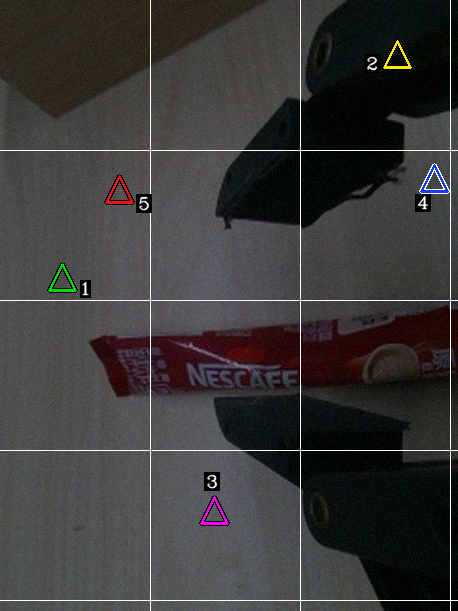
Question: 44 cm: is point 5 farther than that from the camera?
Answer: nope

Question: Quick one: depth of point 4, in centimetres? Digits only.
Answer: 12.6

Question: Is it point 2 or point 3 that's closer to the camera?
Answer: point 2

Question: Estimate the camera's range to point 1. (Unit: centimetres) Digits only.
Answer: 19.4

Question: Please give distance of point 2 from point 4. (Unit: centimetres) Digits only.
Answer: 8.1

